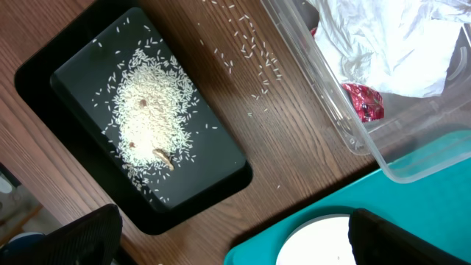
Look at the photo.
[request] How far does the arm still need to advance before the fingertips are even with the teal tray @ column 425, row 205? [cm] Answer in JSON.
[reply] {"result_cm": 19.3}
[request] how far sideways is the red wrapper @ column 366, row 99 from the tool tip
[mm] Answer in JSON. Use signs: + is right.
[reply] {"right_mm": 155}
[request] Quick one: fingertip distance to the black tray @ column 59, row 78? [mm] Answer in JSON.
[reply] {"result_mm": 340}
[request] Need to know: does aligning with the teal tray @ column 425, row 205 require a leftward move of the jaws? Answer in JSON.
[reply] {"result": false}
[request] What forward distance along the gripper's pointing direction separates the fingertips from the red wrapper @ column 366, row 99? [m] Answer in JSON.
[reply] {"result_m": 0.201}
